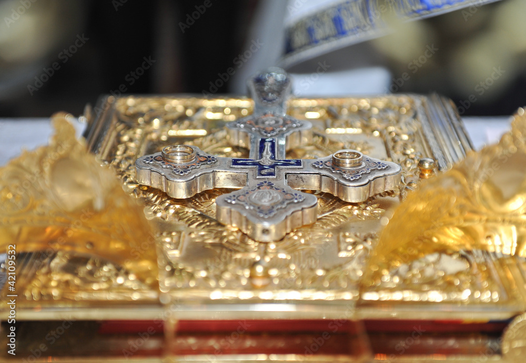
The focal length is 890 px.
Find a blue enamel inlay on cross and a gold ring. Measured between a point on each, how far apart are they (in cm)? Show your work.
Blue enamel inlay on cross: at (266, 160), depth ≈ 54.9 cm
Gold ring: at (179, 154), depth ≈ 54.6 cm
Offset across the image ≈ 5.4 cm
Depth offset = 54.9 − 54.6 = 0.3 cm
Total distance = √(offset across the image² + depth offset²) = √(5.4² + 0.3²) = 5.4 cm
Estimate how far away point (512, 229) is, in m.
0.473
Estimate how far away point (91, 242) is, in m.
0.469
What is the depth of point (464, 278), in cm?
45.9
